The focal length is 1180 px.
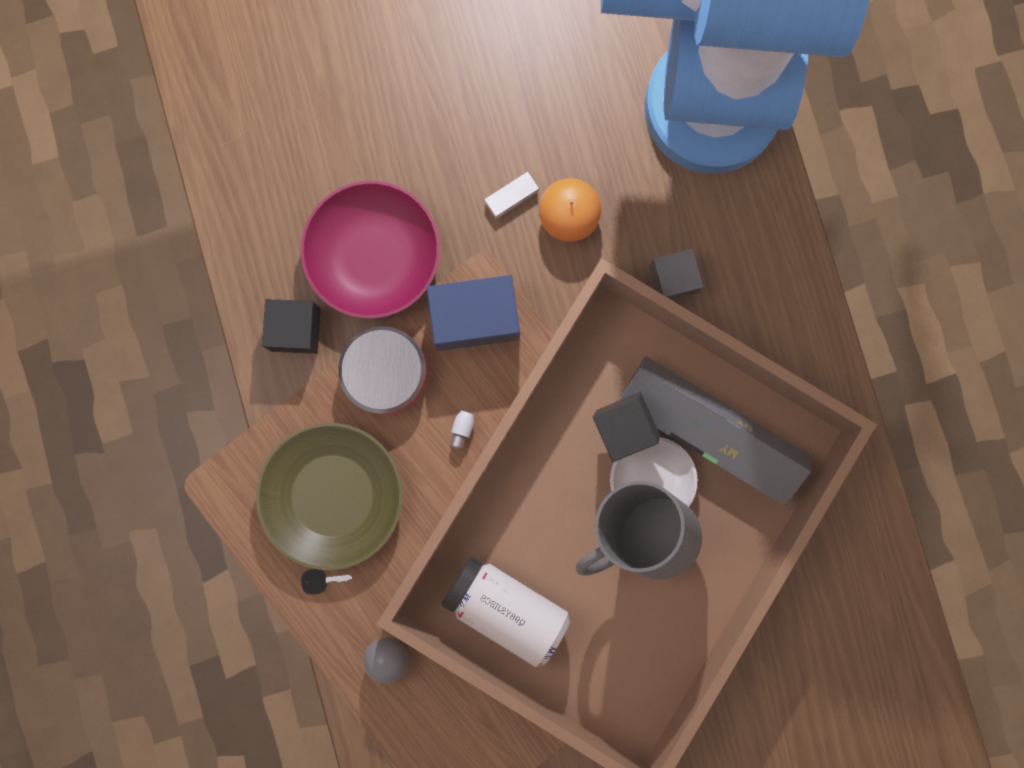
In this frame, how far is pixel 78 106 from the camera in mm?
2166

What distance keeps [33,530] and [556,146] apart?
1.37 metres

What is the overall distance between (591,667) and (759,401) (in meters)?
0.31

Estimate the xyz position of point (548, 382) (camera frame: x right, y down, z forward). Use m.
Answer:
(0.036, -0.001, 1.179)

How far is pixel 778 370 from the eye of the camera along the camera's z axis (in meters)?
1.11

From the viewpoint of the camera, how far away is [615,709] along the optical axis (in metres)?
1.15

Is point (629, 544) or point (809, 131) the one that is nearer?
point (629, 544)

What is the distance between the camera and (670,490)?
1.17m

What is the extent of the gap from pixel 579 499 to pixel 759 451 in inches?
7.14

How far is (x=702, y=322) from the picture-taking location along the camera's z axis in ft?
3.65

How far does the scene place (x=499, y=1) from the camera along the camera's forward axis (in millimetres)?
1214

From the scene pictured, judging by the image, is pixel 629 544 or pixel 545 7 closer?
pixel 629 544

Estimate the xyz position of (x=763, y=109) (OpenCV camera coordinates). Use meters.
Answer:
(0.224, -0.245, 1.056)

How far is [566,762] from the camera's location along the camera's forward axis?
1.15 m

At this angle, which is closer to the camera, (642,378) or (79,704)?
(642,378)

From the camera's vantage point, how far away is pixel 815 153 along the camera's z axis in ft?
7.08

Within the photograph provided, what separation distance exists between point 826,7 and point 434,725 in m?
0.74

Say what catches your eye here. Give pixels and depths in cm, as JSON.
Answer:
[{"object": "cube", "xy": [626, 427], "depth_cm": 109.4}, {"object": "ball", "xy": [385, 660], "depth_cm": 111.8}]
